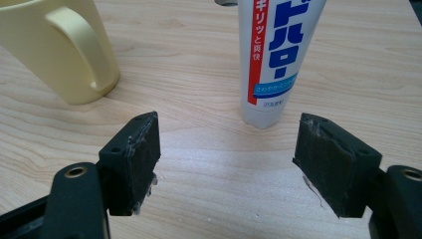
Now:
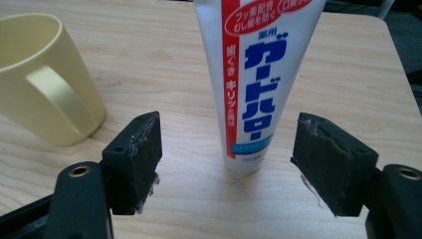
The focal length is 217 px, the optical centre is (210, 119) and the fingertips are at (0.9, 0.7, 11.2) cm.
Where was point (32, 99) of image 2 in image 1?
[51, 43]
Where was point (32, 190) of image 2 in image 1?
[49, 143]
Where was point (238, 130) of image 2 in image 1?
[263, 66]
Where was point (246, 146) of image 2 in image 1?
[269, 87]
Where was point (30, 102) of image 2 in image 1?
[49, 46]
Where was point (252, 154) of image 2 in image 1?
[274, 98]
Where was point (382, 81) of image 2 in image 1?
[402, 43]
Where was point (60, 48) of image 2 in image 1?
out of view
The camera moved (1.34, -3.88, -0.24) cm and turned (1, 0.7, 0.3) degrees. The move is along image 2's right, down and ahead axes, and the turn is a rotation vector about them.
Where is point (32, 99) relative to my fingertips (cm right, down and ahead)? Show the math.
Same point in image 1: (51, 43)
Lens distortion: small
Without the rotation = (51, 43) rotated by (-1, -0.7, -0.3) degrees = (47, 47)
Parallax in y = 47 - 99 = -52 px
Pixels from centre = 47 - 119 = -72 px
Depth = (focal length * move down - pixels from centre * move ahead) / parallax = (217 * (-3.88) - (-72) * (-0.24)) / (-52) = (-841.96 - 17.28) / (-52) = -859.24 / (-52) = 16.5 cm
Right of the camera: about -13.7 cm
Down from the camera: about -1.6 cm
Offset = (right, down, depth) - fingertips = (-13.7, -1.6, 16.5) - (0.9, 0.7, 11.2) = (-14.6, -2.3, 5.3) cm
Between the fingers? no
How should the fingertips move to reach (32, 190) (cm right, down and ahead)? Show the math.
Same point in image 1: (49, 143)
Lens distortion: small
Without the rotation = (49, 143) rotated by (-1, -0.7, -0.3) degrees = (45, 148)
Parallax in y = 148 - 190 = -42 px
Pixels from centre = 148 - 119 = 29 px
Depth = (focal length * move down - pixels from centre * move ahead) / parallax = (217 * (-3.88) - 29 * (-0.24)) / (-42) = (-841.96 - (-6.96)) / (-42) = -835 / (-42) = 19.9 cm
Right of the camera: about -16.5 cm
Down from the camera: about 6.6 cm
Offset = (right, down, depth) - fingertips = (-16.5, 6.6, 19.9) - (0.9, 0.7, 11.2) = (-17.4, 5.9, 8.7) cm
Between the fingers? no
